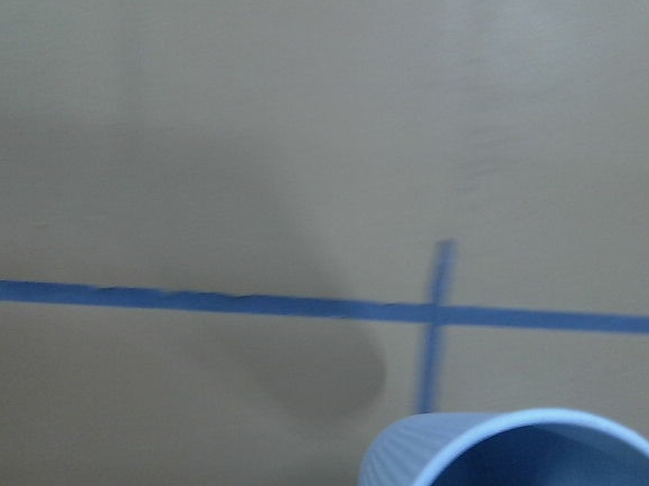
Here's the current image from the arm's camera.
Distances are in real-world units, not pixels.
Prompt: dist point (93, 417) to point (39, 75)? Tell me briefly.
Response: Estimated: 16.4 cm.

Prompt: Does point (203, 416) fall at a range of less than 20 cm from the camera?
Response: No

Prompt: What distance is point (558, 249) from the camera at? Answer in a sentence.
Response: Its depth is about 27.3 cm.

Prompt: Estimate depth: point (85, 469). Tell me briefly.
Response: 25.1 cm or so.

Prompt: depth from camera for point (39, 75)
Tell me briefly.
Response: Estimated at 24.6 cm.

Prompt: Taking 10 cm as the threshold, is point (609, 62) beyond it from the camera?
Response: Yes

